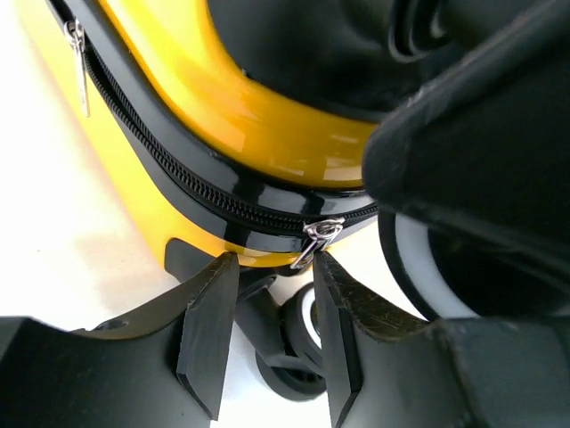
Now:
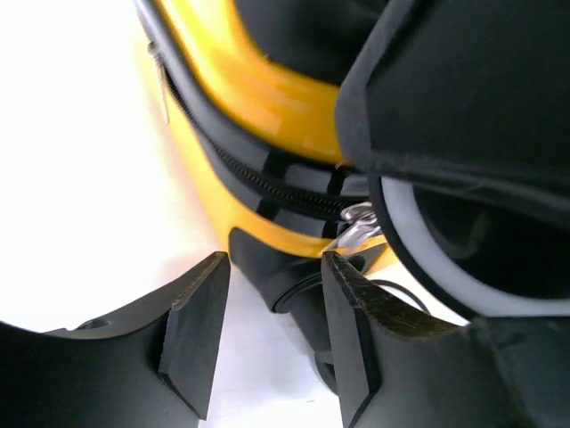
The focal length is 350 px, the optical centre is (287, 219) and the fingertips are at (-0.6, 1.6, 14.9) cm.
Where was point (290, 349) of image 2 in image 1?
[233, 352]
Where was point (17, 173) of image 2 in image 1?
out of view
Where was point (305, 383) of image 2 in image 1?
[244, 385]
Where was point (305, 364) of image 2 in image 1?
[246, 366]
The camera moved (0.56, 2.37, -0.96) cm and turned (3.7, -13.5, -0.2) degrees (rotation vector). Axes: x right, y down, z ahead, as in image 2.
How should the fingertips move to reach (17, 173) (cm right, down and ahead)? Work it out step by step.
Match in image 1: out of view, so can't triangulate
Depth ≈ 25.2 cm
Right of the camera ≈ -19.8 cm
Down from the camera ≈ -3.3 cm
Offset = (right, down, depth) - fingertips = (-19.8, -3.3, 25.2) - (-0.6, 1.6, 14.9) = (-19.2, -4.9, 10.3) cm
Between the fingers? no
